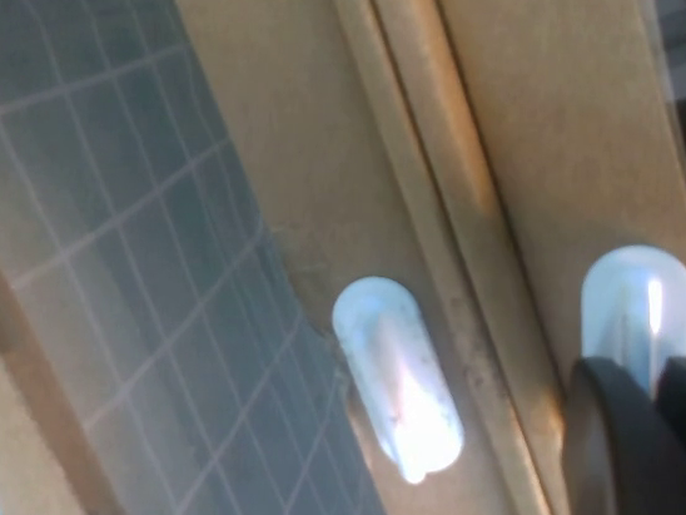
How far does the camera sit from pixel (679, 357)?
11 centimeters.
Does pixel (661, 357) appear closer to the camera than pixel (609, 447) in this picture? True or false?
False.
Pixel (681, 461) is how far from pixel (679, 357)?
4 centimeters.
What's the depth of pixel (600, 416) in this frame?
10 centimeters.
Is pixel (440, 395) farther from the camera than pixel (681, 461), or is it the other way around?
Pixel (440, 395).
